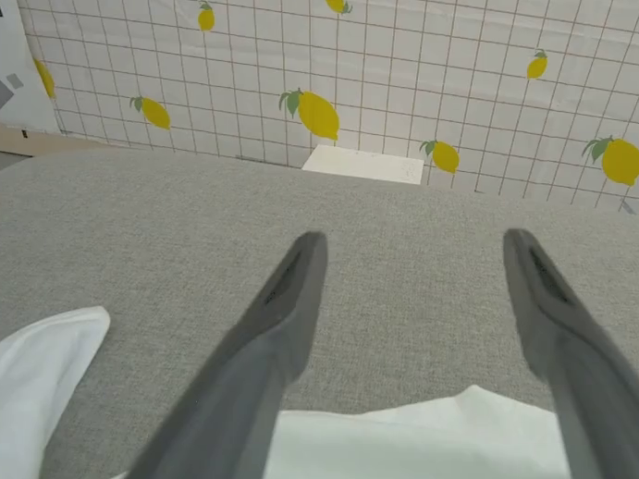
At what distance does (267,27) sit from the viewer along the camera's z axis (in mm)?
799

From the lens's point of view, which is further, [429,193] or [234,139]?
[234,139]

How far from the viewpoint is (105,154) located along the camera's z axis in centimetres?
42.8

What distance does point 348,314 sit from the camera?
0.25 m

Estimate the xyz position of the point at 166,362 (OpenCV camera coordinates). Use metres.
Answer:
(-0.070, 0.056, 0.227)

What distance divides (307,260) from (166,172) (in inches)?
12.48

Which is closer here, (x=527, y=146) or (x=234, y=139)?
(x=527, y=146)

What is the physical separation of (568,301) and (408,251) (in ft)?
0.67

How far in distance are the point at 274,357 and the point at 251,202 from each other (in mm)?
269

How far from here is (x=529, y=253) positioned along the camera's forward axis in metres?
0.10

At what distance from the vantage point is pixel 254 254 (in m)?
0.29

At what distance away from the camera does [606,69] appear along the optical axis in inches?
26.74

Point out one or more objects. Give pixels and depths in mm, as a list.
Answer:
- lemon-print panel (409, 35): 741 mm

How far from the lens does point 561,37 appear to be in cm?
67.2

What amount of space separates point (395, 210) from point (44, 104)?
959 mm

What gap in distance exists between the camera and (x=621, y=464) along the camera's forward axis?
0.06 metres

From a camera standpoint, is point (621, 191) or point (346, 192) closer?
point (346, 192)

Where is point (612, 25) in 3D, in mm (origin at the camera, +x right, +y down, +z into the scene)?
(466, -345, 639)
